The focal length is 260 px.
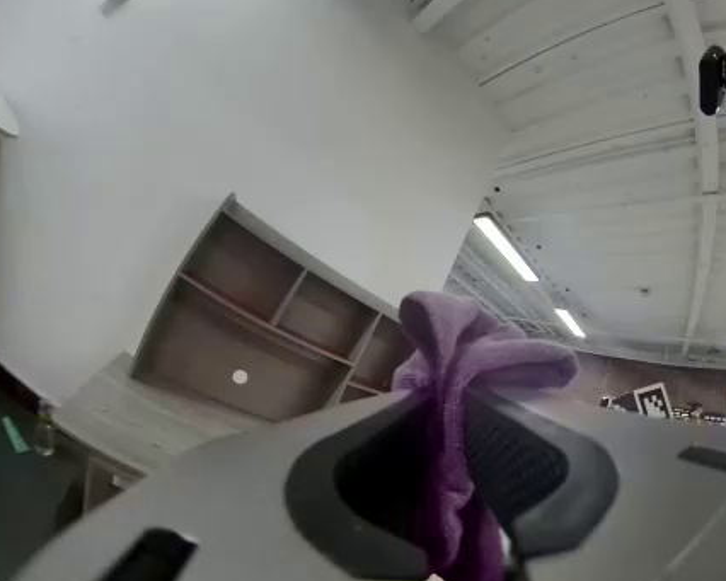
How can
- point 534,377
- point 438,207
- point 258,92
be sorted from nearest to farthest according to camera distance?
point 534,377 < point 258,92 < point 438,207

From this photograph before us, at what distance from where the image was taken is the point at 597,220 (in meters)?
1.630

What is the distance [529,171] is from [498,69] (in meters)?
0.903

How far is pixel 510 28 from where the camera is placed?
0.857 m

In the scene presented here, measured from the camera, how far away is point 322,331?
103.6 centimetres

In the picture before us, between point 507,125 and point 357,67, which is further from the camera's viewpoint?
point 507,125

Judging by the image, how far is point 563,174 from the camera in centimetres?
150.7

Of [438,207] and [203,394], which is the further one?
[438,207]

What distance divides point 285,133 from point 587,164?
2020 mm

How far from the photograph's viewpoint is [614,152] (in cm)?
106.5

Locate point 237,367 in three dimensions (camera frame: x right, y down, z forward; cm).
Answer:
(-44.3, 27.0, 89.4)

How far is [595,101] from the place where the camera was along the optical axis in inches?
35.16

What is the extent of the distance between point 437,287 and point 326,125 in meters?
0.955

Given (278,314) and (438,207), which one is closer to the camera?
(278,314)

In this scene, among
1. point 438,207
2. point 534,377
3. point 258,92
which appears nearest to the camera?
point 534,377

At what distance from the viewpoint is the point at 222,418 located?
84.3 centimetres

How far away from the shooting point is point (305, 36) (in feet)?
2.788

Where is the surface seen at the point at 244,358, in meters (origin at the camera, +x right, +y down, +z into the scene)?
(-0.420, 0.241, 0.903)

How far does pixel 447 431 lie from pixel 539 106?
2.019 metres

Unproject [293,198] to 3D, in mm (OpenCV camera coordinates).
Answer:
(-272, -343, 954)

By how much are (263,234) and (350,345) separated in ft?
1.811

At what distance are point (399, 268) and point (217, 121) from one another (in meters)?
0.963

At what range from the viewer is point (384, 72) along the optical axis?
3.467 feet
